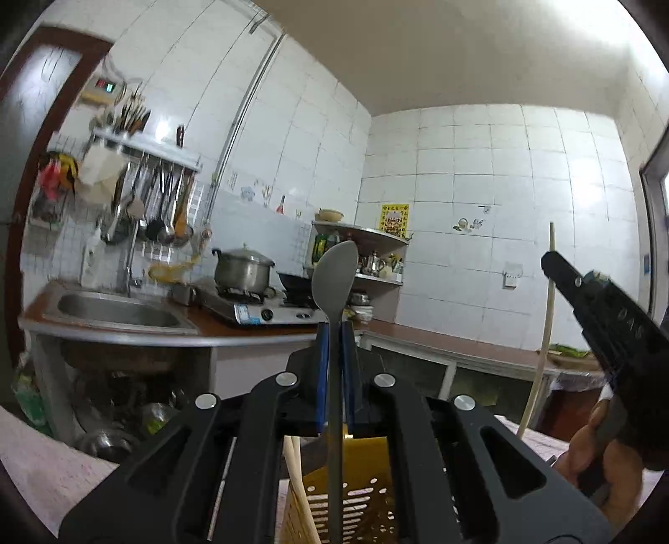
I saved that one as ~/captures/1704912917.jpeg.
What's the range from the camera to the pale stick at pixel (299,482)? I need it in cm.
10.4 cm
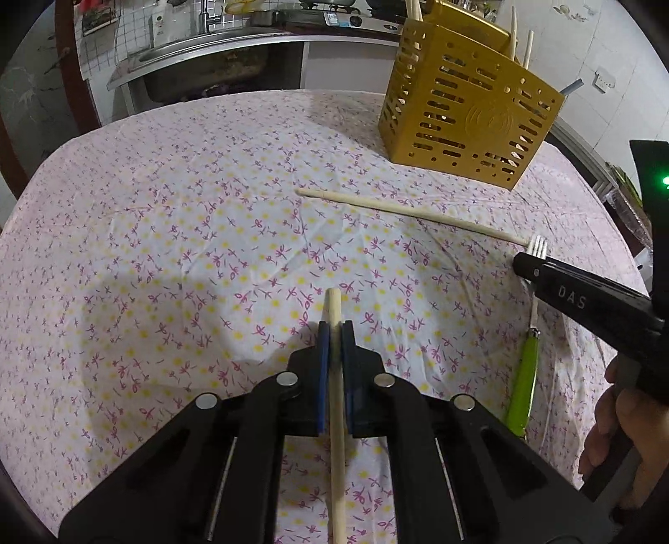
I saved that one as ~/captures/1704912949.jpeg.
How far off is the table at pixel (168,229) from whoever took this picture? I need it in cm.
13.8 cm
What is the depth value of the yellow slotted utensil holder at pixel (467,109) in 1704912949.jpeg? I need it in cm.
15.8 cm
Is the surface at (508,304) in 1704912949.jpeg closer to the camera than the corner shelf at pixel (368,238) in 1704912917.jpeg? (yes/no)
yes
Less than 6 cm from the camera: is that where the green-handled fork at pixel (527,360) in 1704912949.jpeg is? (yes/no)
no
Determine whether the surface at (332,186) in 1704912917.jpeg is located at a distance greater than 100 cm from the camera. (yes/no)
yes
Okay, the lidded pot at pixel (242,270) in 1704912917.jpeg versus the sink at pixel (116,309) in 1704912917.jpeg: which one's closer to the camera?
the sink
